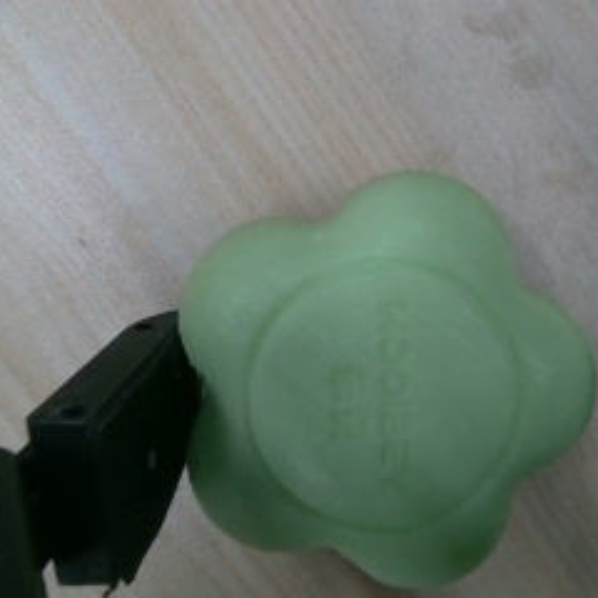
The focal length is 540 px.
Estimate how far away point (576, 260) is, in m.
0.107
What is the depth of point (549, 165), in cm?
10.5
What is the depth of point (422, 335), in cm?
7.3
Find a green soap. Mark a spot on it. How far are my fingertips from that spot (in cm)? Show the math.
Where the fingertips would meet: pixel (392, 340), depth ≈ 11.2 cm
Green soap: pixel (397, 370), depth ≈ 7.3 cm
Ahead = object depth − fingertip depth = 7.3 − 11.2 = -3.9 cm
Right of the fingertips ≈ -0.2 cm
Down from the fingertips ≈ 0.1 cm
Total distance = √(ahead² + right² + down²) = √((-3.9)² + (-0.2)² + 0.1²) = 3.9 cm
